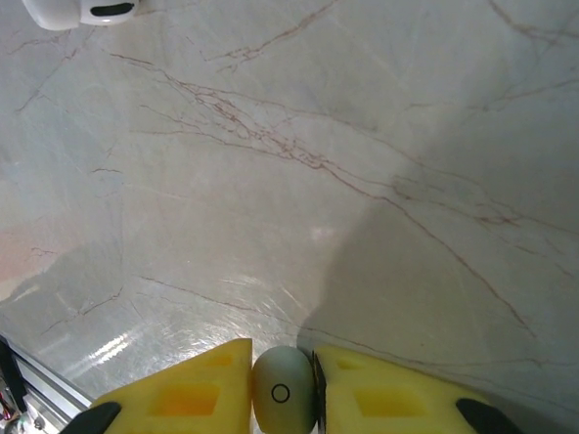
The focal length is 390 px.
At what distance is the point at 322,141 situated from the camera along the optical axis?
0.071 metres

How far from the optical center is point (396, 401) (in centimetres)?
7.1

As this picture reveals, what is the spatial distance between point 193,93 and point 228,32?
0.017 meters

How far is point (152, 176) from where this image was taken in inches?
4.20

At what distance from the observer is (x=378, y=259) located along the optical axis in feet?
0.239

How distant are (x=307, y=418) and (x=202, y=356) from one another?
0.028 meters

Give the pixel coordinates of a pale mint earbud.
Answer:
(283, 396)

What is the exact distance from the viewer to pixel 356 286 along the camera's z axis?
78mm

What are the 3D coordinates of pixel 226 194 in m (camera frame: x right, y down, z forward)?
(-0.015, -0.005, 0.091)

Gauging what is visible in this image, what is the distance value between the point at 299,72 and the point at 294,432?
0.076 m

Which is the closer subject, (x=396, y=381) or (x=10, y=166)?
(x=396, y=381)

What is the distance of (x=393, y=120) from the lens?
62mm

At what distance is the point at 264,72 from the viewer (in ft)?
0.241

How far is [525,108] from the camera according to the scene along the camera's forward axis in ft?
0.169

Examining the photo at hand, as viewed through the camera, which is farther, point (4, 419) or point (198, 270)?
point (4, 419)

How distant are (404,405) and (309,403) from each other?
2.4 cm

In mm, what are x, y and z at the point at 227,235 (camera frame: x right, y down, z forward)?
(-16, 5, 96)

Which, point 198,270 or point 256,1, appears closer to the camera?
point 256,1
